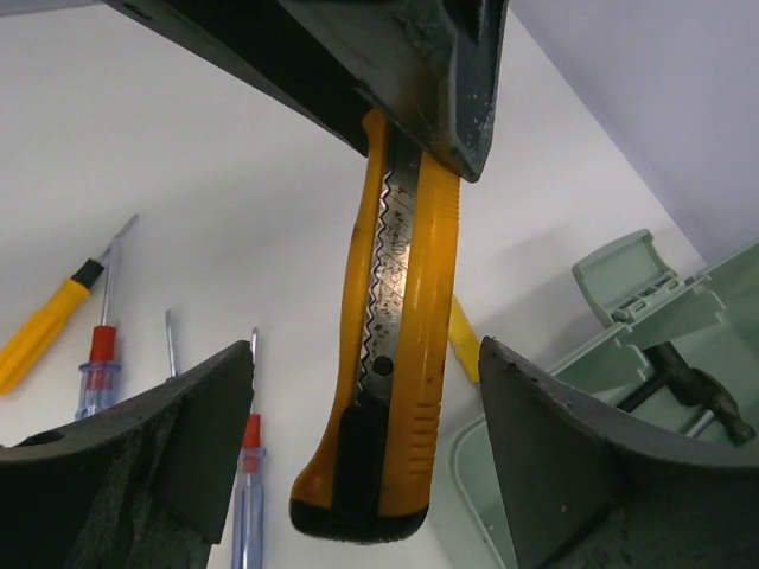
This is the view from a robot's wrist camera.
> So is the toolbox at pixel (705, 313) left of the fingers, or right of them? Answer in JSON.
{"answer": "right"}
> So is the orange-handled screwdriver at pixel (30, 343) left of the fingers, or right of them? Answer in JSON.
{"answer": "left"}
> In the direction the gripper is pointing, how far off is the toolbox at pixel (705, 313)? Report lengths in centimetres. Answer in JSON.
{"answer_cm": 13.6}
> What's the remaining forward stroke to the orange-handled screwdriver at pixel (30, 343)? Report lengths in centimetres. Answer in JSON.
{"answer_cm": 7.8}
